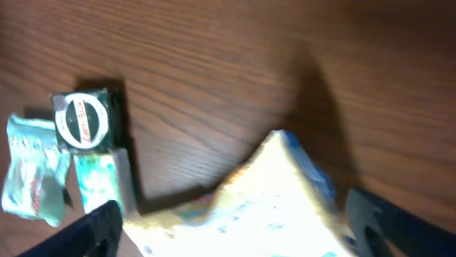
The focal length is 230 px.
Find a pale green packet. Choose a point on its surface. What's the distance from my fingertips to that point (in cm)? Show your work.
Where the fingertips would meet: at (225, 212), depth ≈ 9.5 cm
Pale green packet: at (32, 196), depth ≈ 25.3 cm
Forward = object depth - fingertip depth = 25.3 - 9.5 = 15.8 cm
Right of the fingertips ≈ -21.4 cm
Down from the fingertips ≈ 4.2 cm
Total distance = √(forward² + right² + down²) = √(15.8² + (-21.4)² + 4.2²) = 26.9 cm
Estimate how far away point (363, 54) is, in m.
0.19
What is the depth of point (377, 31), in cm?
18.7
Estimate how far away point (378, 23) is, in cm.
18.6
